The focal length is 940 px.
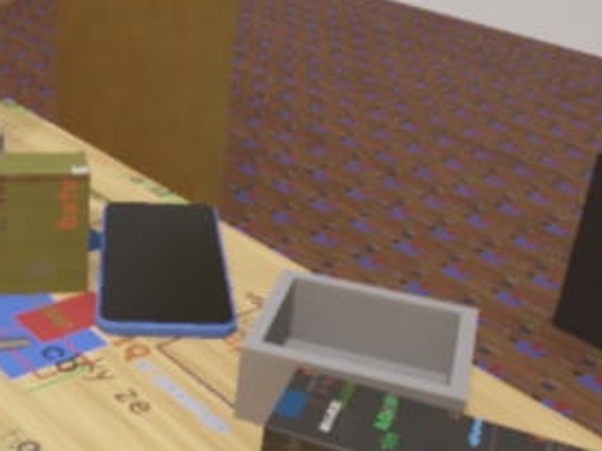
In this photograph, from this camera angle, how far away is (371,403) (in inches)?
14.93

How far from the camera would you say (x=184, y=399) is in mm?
428

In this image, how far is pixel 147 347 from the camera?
463 millimetres

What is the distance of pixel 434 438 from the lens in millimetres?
365

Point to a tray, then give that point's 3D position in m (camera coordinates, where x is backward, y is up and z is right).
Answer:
(355, 338), at (-0.473, -0.056, 0.026)

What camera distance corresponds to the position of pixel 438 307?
1.500ft
